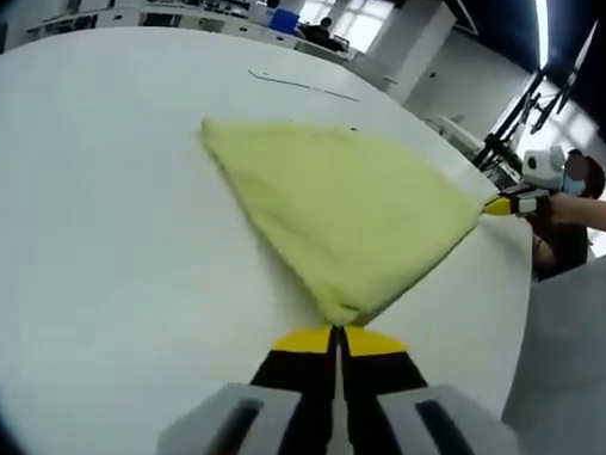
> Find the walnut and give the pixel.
not in the image
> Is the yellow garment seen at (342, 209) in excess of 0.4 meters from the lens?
no
